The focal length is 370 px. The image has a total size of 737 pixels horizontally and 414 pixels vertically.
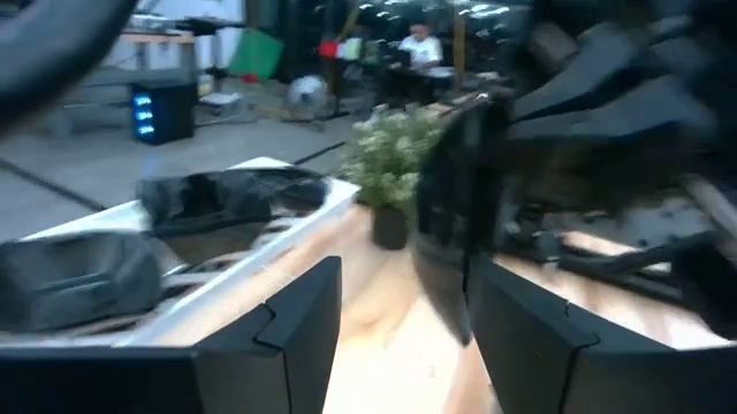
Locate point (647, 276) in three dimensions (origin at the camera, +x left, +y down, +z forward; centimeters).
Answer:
(-46.2, 11.0, 61.7)

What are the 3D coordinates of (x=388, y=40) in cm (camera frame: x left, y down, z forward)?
(-20.0, -192.5, 420.0)

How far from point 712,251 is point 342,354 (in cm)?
35.0

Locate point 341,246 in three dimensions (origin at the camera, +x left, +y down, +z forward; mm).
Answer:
(48, 58, 613)

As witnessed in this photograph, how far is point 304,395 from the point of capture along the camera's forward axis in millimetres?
70

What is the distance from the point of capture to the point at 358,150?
21.34 inches

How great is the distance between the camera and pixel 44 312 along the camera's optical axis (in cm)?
19.7

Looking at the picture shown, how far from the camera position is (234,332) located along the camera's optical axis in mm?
62

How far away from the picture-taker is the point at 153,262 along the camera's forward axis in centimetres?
22.3

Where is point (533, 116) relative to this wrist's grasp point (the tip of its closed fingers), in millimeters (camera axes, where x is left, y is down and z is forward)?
(-60, -60, 50)

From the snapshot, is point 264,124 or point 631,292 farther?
point 264,124

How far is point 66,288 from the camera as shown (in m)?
0.211

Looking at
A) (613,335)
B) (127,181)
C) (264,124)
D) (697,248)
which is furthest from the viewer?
(264,124)

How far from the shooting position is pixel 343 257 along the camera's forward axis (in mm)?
585

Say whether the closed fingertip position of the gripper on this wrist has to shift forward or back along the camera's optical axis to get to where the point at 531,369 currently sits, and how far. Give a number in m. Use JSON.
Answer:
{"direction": "back", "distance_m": 0.039}

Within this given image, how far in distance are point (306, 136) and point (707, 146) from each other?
4.004 m

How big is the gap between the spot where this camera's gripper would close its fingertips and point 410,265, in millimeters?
489

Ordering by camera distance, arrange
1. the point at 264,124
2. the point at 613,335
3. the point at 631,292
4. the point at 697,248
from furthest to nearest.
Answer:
the point at 264,124
the point at 631,292
the point at 697,248
the point at 613,335

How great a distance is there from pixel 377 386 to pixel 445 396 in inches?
2.76

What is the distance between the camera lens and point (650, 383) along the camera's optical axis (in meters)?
0.045

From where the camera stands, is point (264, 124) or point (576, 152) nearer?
point (576, 152)

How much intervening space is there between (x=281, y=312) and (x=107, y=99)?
403.9cm

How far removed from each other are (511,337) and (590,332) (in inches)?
0.71

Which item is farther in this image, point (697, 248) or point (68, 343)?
point (68, 343)

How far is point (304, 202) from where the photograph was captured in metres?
0.362

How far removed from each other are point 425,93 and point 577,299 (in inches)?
154.97

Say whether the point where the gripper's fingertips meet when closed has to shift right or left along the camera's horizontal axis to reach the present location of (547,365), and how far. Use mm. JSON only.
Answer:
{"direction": "right", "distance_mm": 21}
